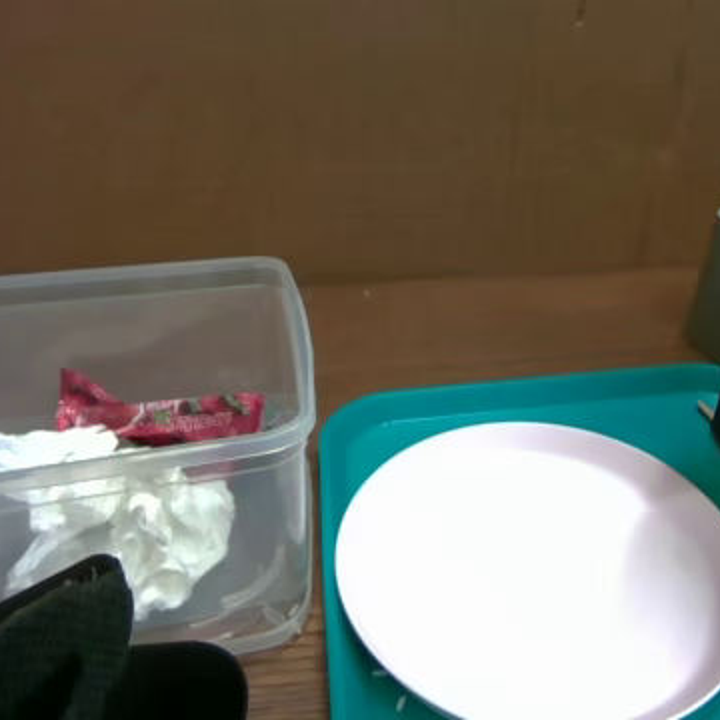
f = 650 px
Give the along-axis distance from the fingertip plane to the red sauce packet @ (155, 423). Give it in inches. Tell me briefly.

The gripper's remaining advance to be level with the red sauce packet @ (155, 423) is 8.7 inches.

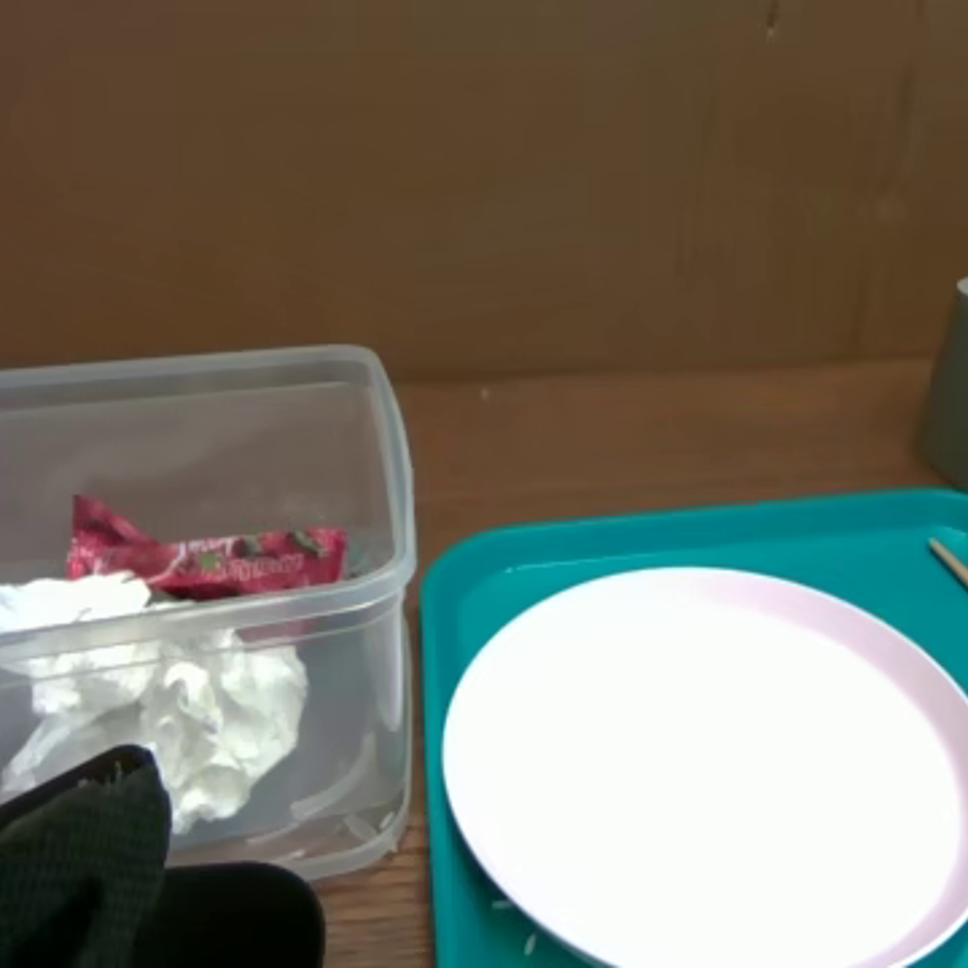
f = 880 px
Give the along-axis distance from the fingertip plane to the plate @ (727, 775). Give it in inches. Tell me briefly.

The gripper's remaining advance to be level with the plate @ (727, 775) is 6.2 inches.

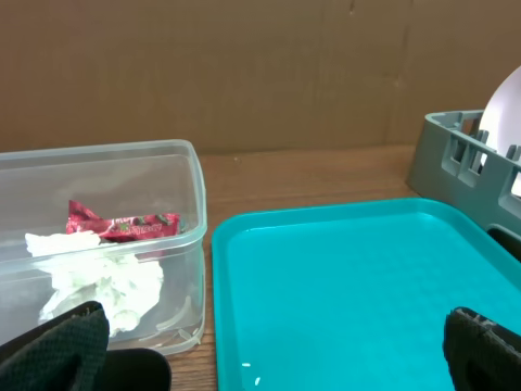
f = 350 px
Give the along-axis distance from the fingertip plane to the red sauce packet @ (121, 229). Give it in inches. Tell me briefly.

The gripper's remaining advance to be level with the red sauce packet @ (121, 229) is 8.7 inches.

